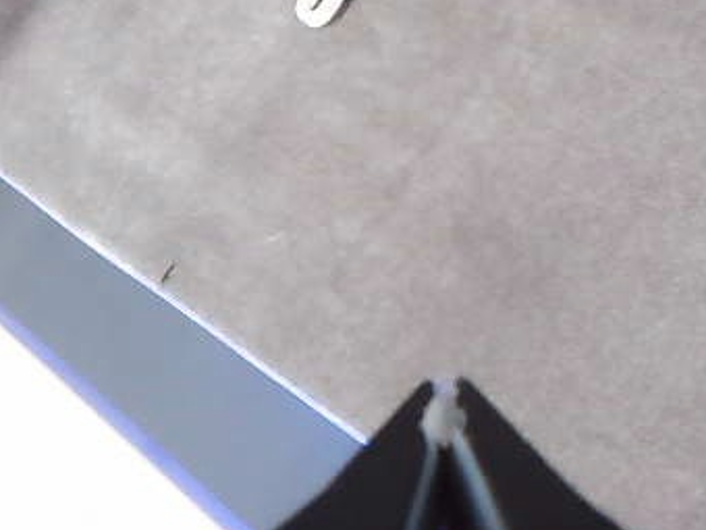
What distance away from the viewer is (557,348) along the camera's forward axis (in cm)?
30.4

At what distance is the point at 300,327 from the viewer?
35.2cm

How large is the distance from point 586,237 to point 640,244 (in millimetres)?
19

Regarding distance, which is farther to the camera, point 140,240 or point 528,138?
point 140,240

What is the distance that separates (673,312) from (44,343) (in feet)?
0.903

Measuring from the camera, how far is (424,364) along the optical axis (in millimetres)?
324

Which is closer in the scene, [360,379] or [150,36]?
[360,379]

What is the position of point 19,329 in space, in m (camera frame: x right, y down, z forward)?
(-0.144, 0.028, 0.429)

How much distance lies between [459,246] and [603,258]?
0.053 meters

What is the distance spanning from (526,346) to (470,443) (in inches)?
8.07

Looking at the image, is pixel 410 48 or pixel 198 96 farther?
pixel 198 96

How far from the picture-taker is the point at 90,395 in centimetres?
39.4

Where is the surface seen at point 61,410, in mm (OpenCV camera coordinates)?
(-116, 58, 395)

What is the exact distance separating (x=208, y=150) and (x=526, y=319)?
0.163 meters

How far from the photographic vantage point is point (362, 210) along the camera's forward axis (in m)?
0.356

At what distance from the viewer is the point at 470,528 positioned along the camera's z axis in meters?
0.104

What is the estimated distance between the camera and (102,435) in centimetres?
38.2

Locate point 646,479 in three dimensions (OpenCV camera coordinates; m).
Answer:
(0.088, 0.065, 0.278)

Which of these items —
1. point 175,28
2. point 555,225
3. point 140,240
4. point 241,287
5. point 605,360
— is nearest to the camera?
point 605,360

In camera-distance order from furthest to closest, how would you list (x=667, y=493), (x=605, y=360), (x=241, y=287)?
(x=241, y=287), (x=605, y=360), (x=667, y=493)

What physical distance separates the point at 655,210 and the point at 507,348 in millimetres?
67

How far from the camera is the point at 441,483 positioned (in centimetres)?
11.3

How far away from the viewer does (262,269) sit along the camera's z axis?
36.9cm
